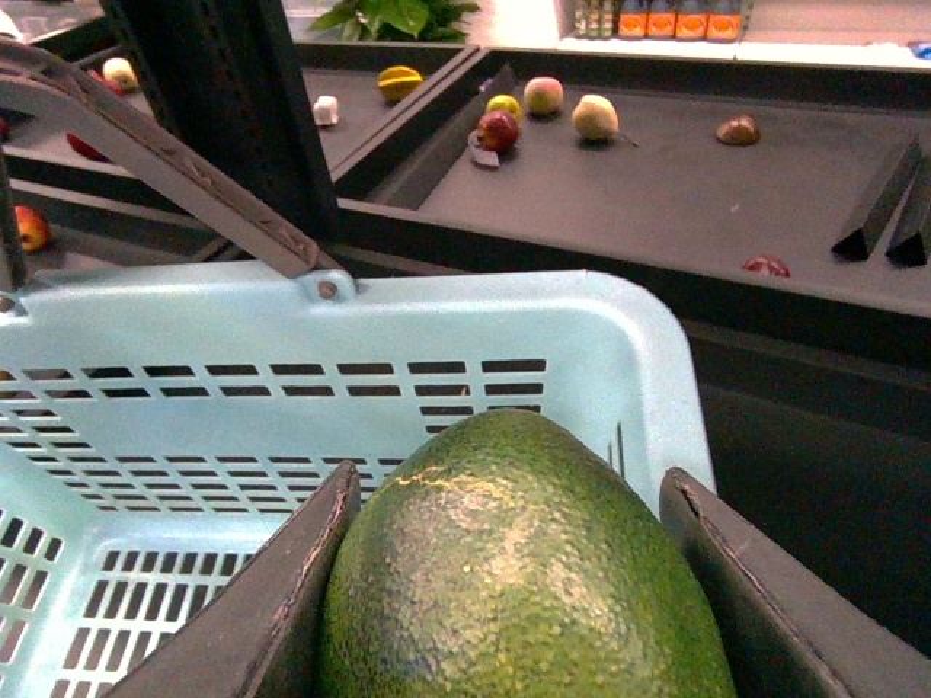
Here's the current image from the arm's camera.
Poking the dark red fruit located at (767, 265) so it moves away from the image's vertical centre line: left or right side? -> left
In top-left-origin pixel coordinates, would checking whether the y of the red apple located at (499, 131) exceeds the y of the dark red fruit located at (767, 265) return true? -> no
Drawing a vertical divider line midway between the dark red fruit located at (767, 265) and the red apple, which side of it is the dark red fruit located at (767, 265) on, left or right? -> right
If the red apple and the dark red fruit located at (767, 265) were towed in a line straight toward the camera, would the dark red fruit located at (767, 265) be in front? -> yes
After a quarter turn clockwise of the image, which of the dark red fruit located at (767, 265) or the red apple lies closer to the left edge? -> the dark red fruit
